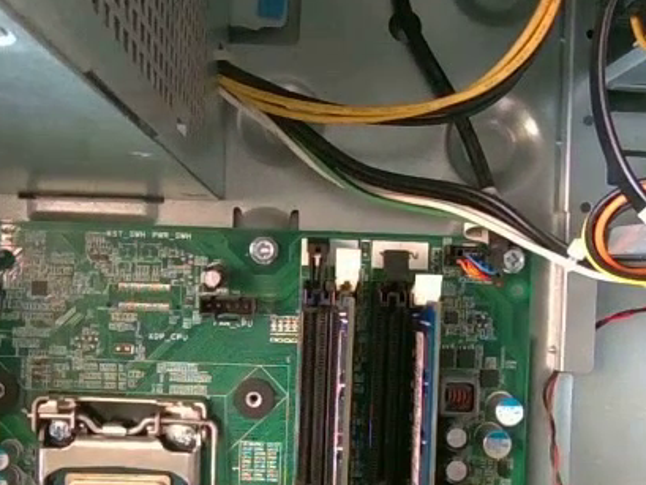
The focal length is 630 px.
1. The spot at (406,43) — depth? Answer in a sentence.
From the viewpoint of this photo, the spot at (406,43) is 20 cm away.
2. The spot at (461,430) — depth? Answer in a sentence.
From the viewpoint of this photo, the spot at (461,430) is 17 cm away.
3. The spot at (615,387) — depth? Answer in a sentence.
From the viewpoint of this photo, the spot at (615,387) is 20 cm away.
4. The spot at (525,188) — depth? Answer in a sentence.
From the viewpoint of this photo, the spot at (525,188) is 19 cm away.
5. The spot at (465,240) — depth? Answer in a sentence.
From the viewpoint of this photo, the spot at (465,240) is 18 cm away.
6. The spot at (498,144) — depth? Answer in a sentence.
From the viewpoint of this photo, the spot at (498,144) is 20 cm away.
